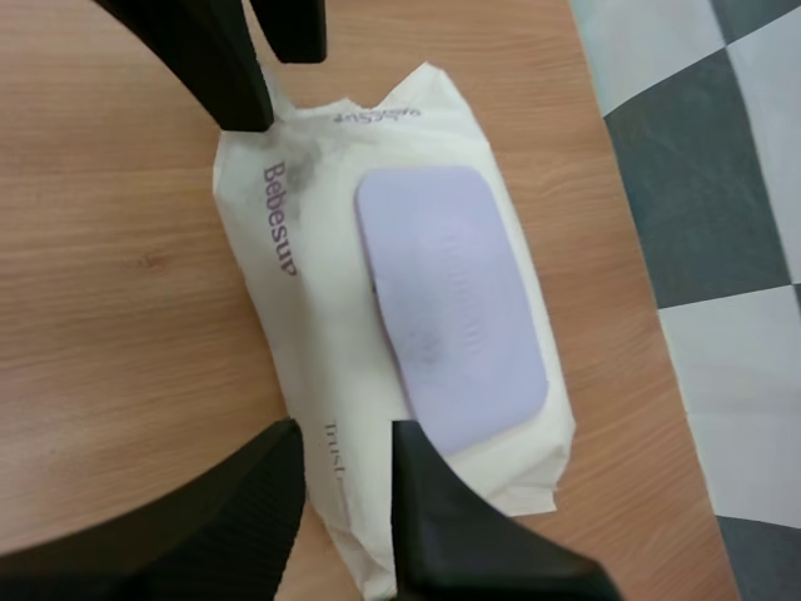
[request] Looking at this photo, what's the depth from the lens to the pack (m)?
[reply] about 0.18m
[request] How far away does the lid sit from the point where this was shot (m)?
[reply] about 0.19m
